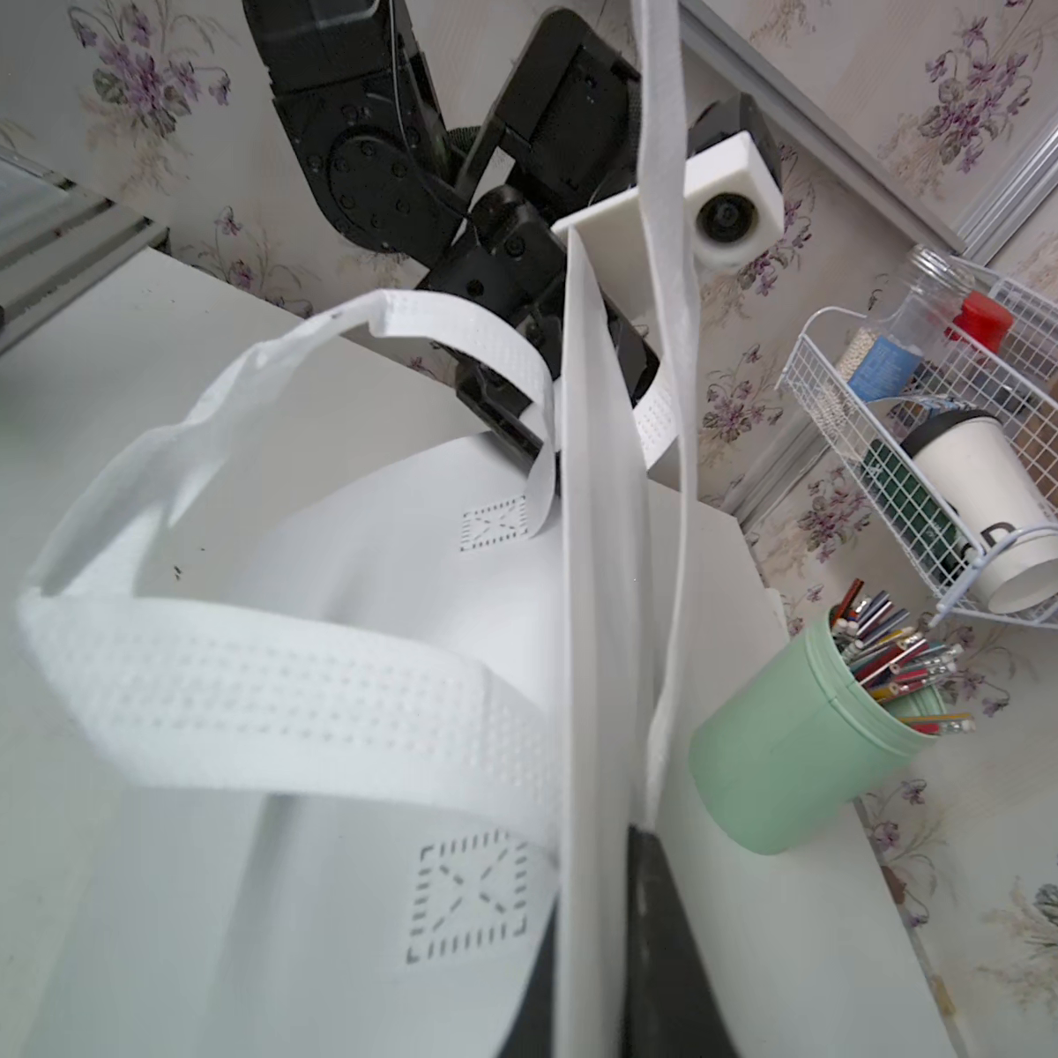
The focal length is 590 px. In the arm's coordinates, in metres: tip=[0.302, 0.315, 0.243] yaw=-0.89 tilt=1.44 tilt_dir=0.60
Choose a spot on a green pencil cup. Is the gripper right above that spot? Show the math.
Green pencil cup: at (803, 743)
Where the gripper would land: (610, 864)
Offset right in the picture ≈ 0.234 m
Offset up in the picture ≈ 0.195 m
Picture right, in the arm's axes = (cos(yaw), sin(yaw)) = (cos(-0.89), sin(-0.89)) = (0.629, -0.777)
Picture up, in the arm's axes = (-sin(yaw), cos(yaw)) = (0.777, 0.629)
Move = offset right · picture right + offset up · picture up = 0.234 · (0.629, -0.777) + 0.195 · (0.777, 0.629) = (0.299, -0.059) m
Goal = tip + move = (0.302, 0.315) + (0.299, -0.059) = (0.601, 0.256) m
Distance to move = √(0.299² + (-0.059)²) = 0.305 m
Lined up (within 0.02 m)? 0.305 ≥ 0.02, so no
